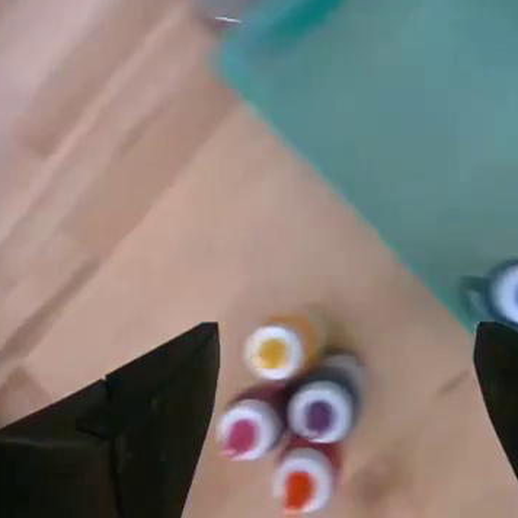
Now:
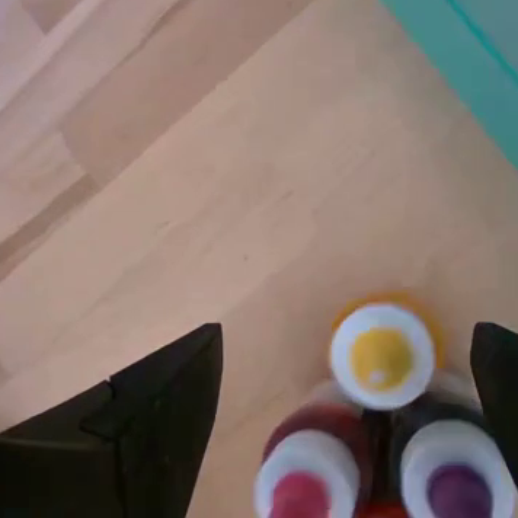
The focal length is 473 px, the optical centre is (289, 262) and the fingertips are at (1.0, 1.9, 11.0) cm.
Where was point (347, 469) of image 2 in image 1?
[267, 418]
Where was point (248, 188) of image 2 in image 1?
[201, 256]
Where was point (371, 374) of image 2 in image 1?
[291, 363]
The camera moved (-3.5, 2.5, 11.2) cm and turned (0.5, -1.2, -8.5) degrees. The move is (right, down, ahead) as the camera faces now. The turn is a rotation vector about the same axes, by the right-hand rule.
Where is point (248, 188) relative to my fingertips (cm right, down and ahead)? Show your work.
In image 1: (201, 256)
Lens distortion: small
Without the rotation = (201, 256) rotated by (-0.5, 1.2, 8.5) degrees = (213, 248)
Shift in y = 248 - 188 = 60 px
Pixels from centre = 248 - 262 = -14 px
Depth = (focal length * move down - pixels from centre * move ahead) / shift = (473 * 2.5 - (-14) * 11.2) / 60 = (1182.5 - (-156.8)) / 60 = 1339.3 / 60 = 22.3 cm
Right of the camera = (x - centre x) * depth / focal length = (248 - 289) * 22.3 / 473 = -1.9 cm
Down from the camera = (y - centre y) * depth / focal length = (188 - 262) * 22.3 / 473 = -3.5 cm
Offset = (right, down, depth) - fingertips = (-1.9, -3.5, 22.3) - (1.0, 1.9, 11.0) = (-2.9, -5.4, 11.3) cm
Between the fingers? no
